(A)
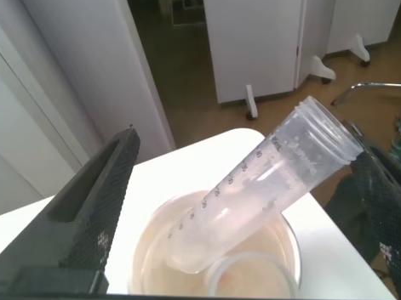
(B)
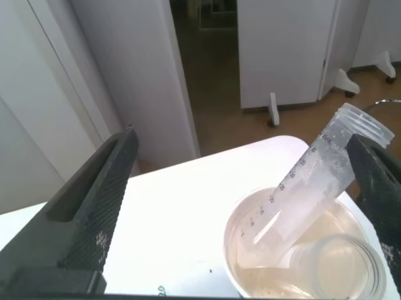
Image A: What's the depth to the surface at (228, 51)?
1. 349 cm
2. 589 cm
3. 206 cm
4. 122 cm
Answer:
4.
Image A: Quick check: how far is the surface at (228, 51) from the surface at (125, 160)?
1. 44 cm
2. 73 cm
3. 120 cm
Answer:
3.
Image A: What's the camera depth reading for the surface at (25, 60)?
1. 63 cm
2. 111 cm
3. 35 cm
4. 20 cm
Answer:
1.
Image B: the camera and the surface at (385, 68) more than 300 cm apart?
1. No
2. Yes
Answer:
1.
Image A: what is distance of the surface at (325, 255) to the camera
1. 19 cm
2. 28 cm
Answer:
1.
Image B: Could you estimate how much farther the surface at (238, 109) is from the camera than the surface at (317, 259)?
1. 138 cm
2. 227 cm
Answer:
1.
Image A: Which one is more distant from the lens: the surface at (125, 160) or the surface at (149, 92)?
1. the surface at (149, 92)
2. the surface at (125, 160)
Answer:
1.
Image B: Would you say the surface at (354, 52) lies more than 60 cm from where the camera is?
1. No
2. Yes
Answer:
2.
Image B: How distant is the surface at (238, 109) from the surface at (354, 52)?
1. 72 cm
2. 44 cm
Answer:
1.
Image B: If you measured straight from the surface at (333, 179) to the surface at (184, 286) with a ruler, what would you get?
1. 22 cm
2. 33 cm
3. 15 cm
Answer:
3.
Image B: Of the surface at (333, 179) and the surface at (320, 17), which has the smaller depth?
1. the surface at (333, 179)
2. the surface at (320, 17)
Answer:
1.
